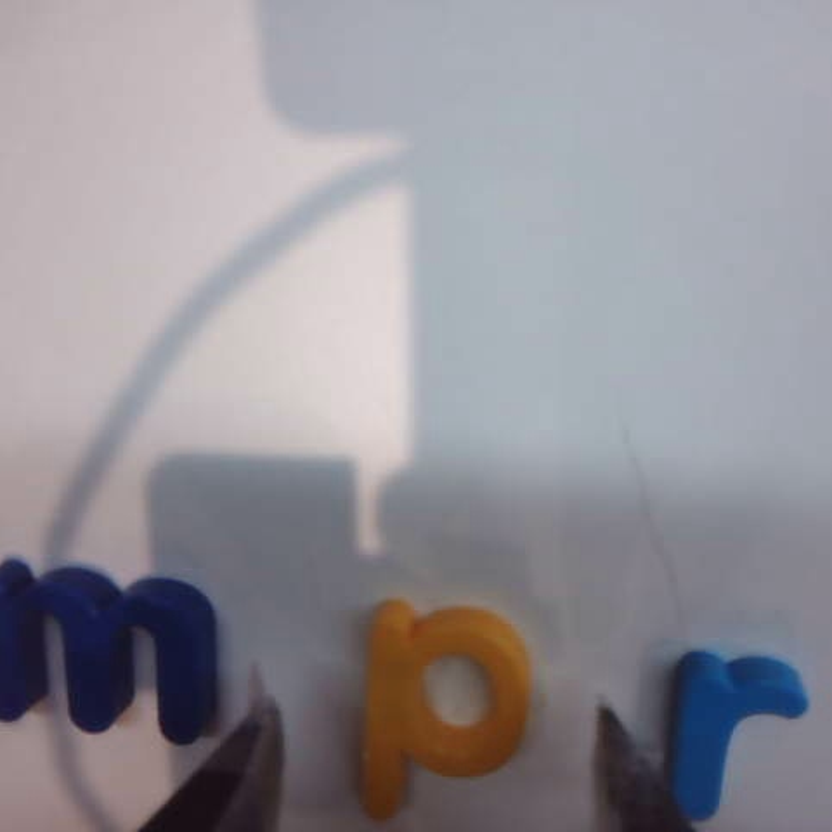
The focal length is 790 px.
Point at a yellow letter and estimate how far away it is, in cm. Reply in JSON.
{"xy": [403, 728], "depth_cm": 11.1}
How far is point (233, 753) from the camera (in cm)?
8.4
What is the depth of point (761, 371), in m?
0.099
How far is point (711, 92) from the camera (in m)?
0.092
